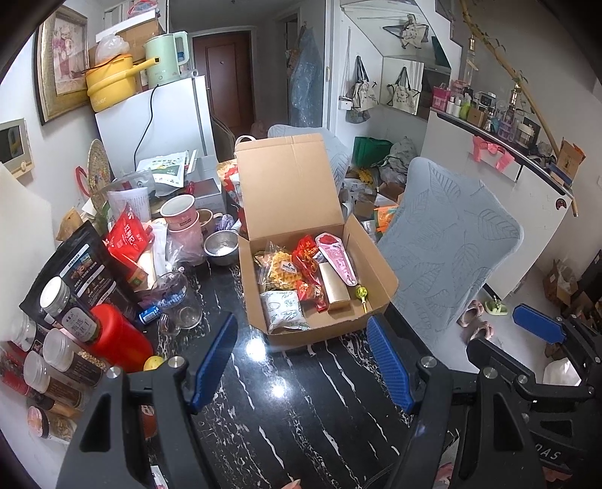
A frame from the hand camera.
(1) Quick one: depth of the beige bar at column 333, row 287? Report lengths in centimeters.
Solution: ~46.1 centimeters
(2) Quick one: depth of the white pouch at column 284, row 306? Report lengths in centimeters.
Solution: ~43.4 centimeters
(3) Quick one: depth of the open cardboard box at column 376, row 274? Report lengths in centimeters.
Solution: ~44.1 centimeters
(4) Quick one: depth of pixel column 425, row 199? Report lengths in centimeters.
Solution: ~65.1 centimeters
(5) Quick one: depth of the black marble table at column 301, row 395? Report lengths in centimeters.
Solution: ~35.7 centimeters
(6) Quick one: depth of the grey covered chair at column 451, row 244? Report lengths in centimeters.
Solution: ~60.1 centimeters
